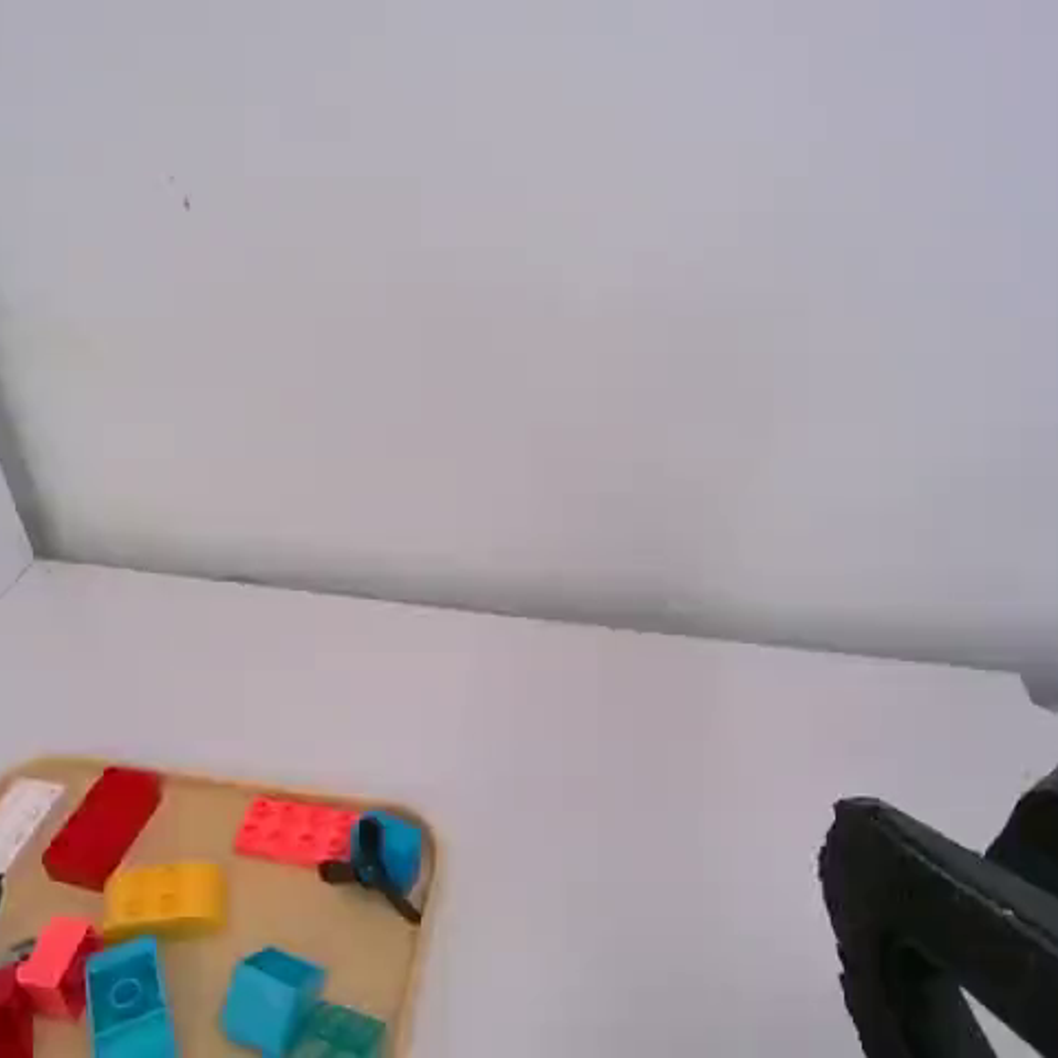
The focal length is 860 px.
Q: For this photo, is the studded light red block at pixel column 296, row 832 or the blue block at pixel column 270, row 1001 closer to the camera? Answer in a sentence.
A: Weighing the studded light red block at pixel column 296, row 832 against the blue block at pixel column 270, row 1001 for camera distance, the nearer is the blue block.
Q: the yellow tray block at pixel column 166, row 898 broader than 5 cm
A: No.
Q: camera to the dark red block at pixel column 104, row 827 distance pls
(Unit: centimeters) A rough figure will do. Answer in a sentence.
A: In this image, the depth of the dark red block at pixel column 104, row 827 is roughly 46 cm.
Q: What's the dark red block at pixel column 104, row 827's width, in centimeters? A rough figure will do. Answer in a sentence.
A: The real-world width of the dark red block at pixel column 104, row 827 is close to 3 cm.
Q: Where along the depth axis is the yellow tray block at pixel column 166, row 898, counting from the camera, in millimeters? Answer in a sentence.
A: The camera sees the yellow tray block at pixel column 166, row 898 at a depth of 420 mm.
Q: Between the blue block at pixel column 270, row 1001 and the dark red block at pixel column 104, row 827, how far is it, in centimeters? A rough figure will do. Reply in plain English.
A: Straight-line distance, the dark red block at pixel column 104, row 827 to the blue block at pixel column 270, row 1001: 15 cm.
